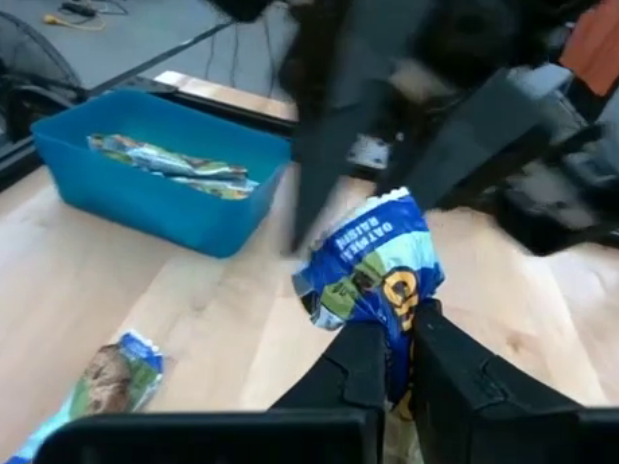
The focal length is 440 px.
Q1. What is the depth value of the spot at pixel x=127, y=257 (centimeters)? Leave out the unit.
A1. 36.3

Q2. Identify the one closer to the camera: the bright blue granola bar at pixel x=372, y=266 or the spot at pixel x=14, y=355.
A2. bright blue granola bar at pixel x=372, y=266

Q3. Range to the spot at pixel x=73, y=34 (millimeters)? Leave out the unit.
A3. 3191

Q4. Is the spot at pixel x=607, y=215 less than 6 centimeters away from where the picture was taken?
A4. no

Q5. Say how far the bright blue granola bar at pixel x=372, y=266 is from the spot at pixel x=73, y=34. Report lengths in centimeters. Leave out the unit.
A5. 377.2

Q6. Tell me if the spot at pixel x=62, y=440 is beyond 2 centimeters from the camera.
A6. yes

